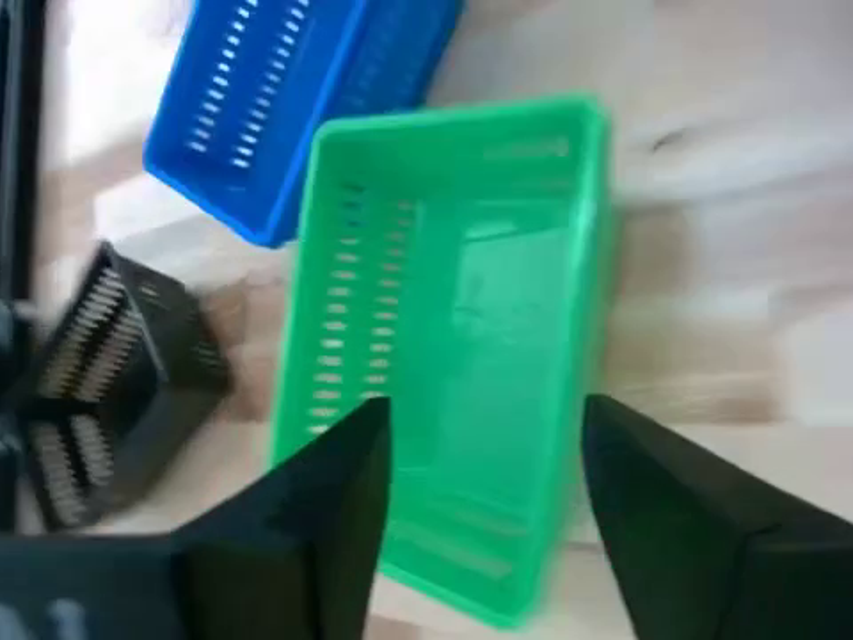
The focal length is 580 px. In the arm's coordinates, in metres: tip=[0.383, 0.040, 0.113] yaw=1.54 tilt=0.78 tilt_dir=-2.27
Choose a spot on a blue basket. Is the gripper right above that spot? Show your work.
Blue basket: pixel (290, 63)
Spot straight below the gripper: (669, 399)
Offset right in the image ≈ -0.188 m
Offset up in the image ≈ 0.181 m
Image right, in the arm's axes = (cos(yaw), sin(yaw)) = (cos(1.54), sin(1.54)) = (0.031, 1.000)
Image up, in the arm's axes = (-sin(yaw), cos(yaw)) = (-1.000, 0.031)
Move = offset right × image right + offset up × image up = -0.188 × (0.031, 1.000) + 0.181 × (-1.000, 0.031) = (-0.187, -0.182) m
Target = tip + move = (0.383, 0.040) + (-0.187, -0.182) = (0.196, -0.142) m
Distance to move = √((-0.187)² + (-0.182)²) = 0.261 m
Lined up (within 0.02 m)? 0.261 ≥ 0.02, so no
